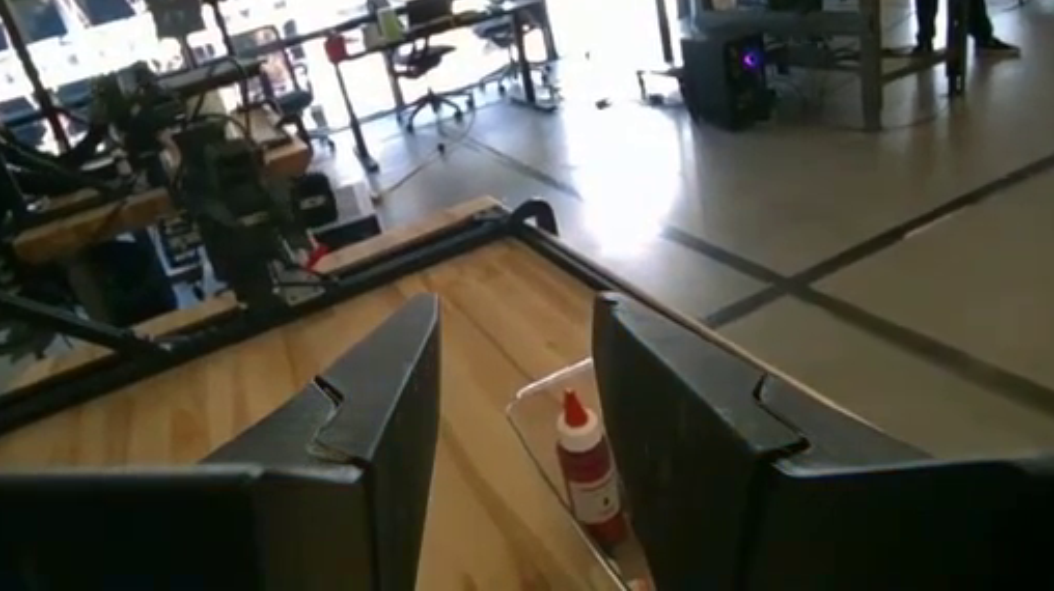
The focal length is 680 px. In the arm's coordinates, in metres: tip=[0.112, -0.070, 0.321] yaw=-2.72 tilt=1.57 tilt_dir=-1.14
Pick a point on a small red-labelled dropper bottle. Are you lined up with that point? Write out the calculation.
Small red-labelled dropper bottle: at (581, 438)
Spot straight below the gripper: below the picture
Gap right in the picture ≈ -0.001 m
Gap up in the picture ≈ 0.262 m
Picture right, in the arm's axes = (cos(yaw), sin(yaw)) = (cos(-2.72), sin(-2.72)) = (-0.912, -0.409)
Picture up, in the arm's axes = (-sin(yaw), cos(yaw)) = (0.409, -0.912)
Move = gap right * picture right + gap up * picture up = -0.001 * (-0.912, -0.409) + 0.262 * (0.409, -0.912) = (0.108, -0.239) m
Goal = tip + move = (0.112, -0.070) + (0.108, -0.239) = (0.220, -0.309) m
Distance to move = sqrt(0.108^2 + (-0.239)^2) = 0.262 m
Lined up (within 0.02 m)? 0.262 >= 0.02, so no
